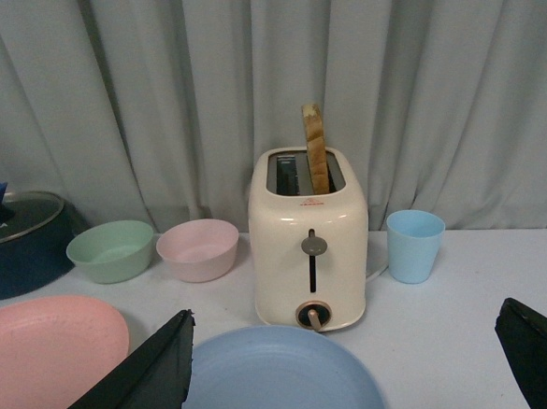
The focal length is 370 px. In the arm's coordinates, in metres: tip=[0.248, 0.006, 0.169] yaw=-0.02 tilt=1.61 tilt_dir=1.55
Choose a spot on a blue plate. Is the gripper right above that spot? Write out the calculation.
Blue plate: pixel (277, 387)
Where the gripper would land: below the picture
Offset right in the picture ~ -0.039 m
Offset up in the picture ~ 0.176 m
Picture right, in the arm's axes = (cos(yaw), sin(yaw)) = (cos(-0.02), sin(-0.02)) = (1.000, -0.020)
Picture up, in the arm's axes = (-sin(yaw), cos(yaw)) = (0.020, 1.000)
Move = offset right * picture right + offset up * picture up = -0.039 * (1.000, -0.020) + 0.176 * (0.020, 1.000) = (-0.035, 0.177) m
Target = tip + move = (0.248, 0.006) + (-0.035, 0.177) = (0.213, 0.183) m
Length of the move = sqrt((-0.035)**2 + 0.177**2) = 0.180 m
Lined up (within 0.02 m)? 0.180 >= 0.02, so no
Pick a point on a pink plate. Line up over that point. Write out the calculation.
Pink plate: pixel (63, 343)
Where the gripper would land: below the picture
Offset right in the picture ~ -0.290 m
Offset up in the picture ~ 0.236 m
Picture right, in the arm's axes = (cos(yaw), sin(yaw)) = (cos(-0.02), sin(-0.02)) = (1.000, -0.020)
Picture up, in the arm's axes = (-sin(yaw), cos(yaw)) = (0.020, 1.000)
Move = offset right * picture right + offset up * picture up = -0.290 * (1.000, -0.020) + 0.236 * (0.020, 1.000) = (-0.285, 0.242) m
Target = tip + move = (0.248, 0.006) + (-0.285, 0.242) = (-0.037, 0.248) m
Length of the move = sqrt((-0.285)**2 + 0.242**2) = 0.374 m
Lined up before the move (within 0.02 m)? 0.374 >= 0.02, so no
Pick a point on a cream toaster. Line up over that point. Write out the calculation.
Cream toaster: pixel (309, 237)
Where the gripper would land: below the picture
Offset right in the picture ~ -0.004 m
Offset up in the picture ~ 0.234 m
Picture right, in the arm's axes = (cos(yaw), sin(yaw)) = (cos(-0.02), sin(-0.02)) = (1.000, -0.020)
Picture up, in the arm's axes = (-sin(yaw), cos(yaw)) = (0.020, 1.000)
Move = offset right * picture right + offset up * picture up = -0.004 * (1.000, -0.020) + 0.234 * (0.020, 1.000) = (0.001, 0.234) m
Target = tip + move = (0.248, 0.006) + (0.001, 0.234) = (0.249, 0.240) m
Length of the move = sqrt(0.001**2 + 0.234**2) = 0.234 m
Lined up before the move (within 0.02 m)? 0.234 >= 0.02, so no
